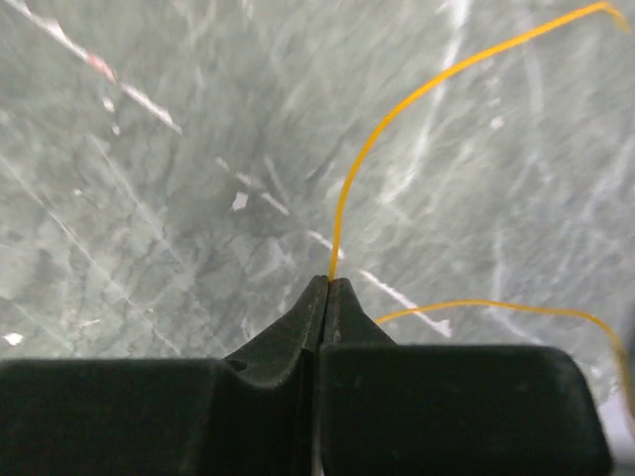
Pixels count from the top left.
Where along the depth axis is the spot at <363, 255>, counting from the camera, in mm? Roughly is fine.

225

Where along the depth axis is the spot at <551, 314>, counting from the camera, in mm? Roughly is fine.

310

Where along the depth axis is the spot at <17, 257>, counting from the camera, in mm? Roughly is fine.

173

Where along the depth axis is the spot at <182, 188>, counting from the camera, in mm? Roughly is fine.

178

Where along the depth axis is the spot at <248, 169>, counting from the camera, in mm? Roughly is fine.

181

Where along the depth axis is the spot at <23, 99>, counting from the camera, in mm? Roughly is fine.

147

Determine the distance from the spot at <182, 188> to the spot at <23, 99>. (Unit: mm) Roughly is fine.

58

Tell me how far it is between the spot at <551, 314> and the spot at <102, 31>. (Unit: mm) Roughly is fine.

321

